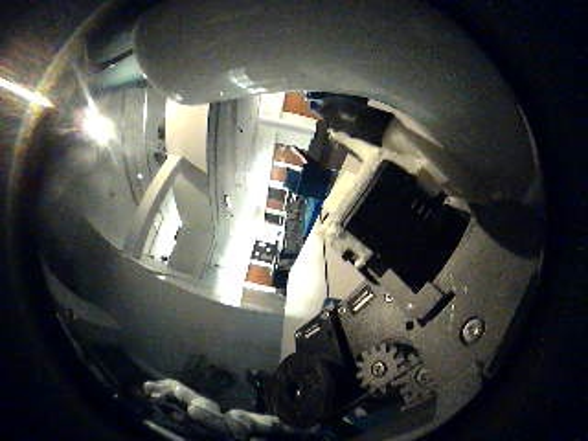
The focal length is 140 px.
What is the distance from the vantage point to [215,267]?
424.5 centimetres

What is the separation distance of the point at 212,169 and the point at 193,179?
0.62 metres

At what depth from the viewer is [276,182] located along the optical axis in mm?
6423

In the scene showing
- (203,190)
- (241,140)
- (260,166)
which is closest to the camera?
(203,190)

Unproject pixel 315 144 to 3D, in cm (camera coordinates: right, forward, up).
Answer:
(86.8, 494.7, 281.2)

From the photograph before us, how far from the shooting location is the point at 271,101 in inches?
183.18

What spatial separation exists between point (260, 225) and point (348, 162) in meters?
6.22

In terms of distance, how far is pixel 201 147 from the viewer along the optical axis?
9.979 ft

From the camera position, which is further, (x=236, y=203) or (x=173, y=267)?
(x=236, y=203)

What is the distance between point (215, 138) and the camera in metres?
3.43

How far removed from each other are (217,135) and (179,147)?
1.19 m

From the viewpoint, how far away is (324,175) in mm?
1657

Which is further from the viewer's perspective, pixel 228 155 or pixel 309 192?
pixel 228 155

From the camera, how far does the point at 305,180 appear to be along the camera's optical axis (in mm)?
1654

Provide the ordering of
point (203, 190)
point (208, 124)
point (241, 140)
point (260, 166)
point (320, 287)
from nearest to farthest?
point (320, 287) → point (208, 124) → point (203, 190) → point (241, 140) → point (260, 166)

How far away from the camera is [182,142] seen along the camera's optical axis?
9.044 ft

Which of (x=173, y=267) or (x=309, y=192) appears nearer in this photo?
(x=309, y=192)

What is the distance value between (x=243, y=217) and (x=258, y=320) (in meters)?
4.87

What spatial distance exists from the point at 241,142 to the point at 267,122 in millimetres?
1685

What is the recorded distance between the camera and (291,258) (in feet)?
8.09

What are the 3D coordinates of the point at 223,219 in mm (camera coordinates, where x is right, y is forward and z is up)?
(-2584, 4867, -88)

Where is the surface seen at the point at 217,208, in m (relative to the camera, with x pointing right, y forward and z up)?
(-2.568, 4.425, 0.298)

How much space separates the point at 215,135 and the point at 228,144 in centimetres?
70.9
